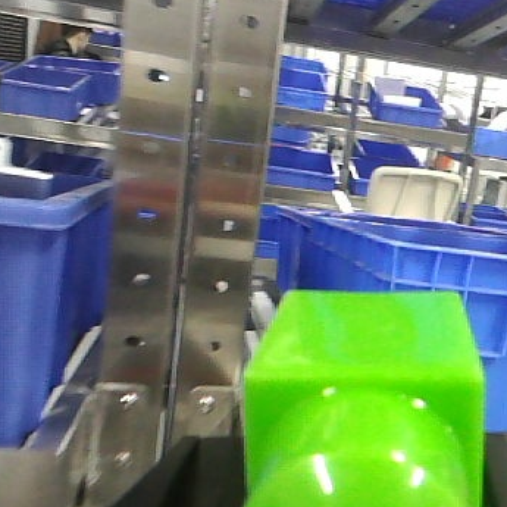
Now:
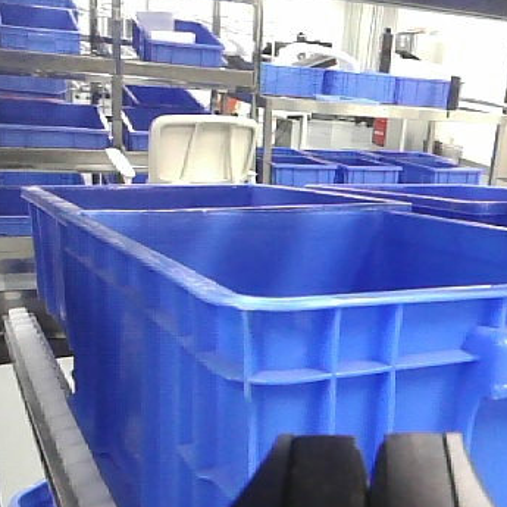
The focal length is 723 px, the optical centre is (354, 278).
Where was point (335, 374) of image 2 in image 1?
[434, 285]
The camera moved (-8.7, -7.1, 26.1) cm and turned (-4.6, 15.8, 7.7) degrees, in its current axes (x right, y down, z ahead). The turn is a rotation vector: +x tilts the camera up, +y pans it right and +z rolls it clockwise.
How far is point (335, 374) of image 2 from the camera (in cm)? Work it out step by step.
Same point in image 1: (434, 285)
Lens distortion: small
Corrected for the turn = (434, 285) rotated by (4.6, -15.8, -7.7) degrees = (230, 229)
Disparity in y = 229 - 374 = -145 px
Pixels from centre = 229 - 278 = -49 px
Depth = (focal length · move down - pixels from centre · move ahead) / disparity = (723 · (-7.1) - (-49) · 26.1) / (-145) = (-5133.3 - (-1278.9)) / (-145) = -3854.4 / (-145) = 26.6 cm
